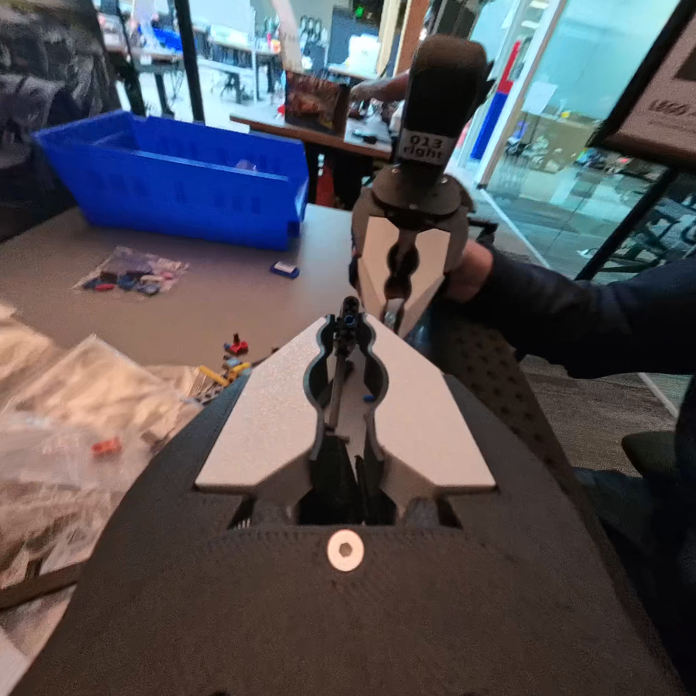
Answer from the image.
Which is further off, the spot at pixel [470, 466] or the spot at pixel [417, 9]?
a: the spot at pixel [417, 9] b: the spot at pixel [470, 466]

a

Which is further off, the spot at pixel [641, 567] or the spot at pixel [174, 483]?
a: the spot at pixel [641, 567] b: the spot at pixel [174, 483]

a

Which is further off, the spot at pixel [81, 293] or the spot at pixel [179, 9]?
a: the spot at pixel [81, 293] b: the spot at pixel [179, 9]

b

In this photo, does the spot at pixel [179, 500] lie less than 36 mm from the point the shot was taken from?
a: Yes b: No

b

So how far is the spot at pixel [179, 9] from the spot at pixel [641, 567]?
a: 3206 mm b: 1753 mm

b

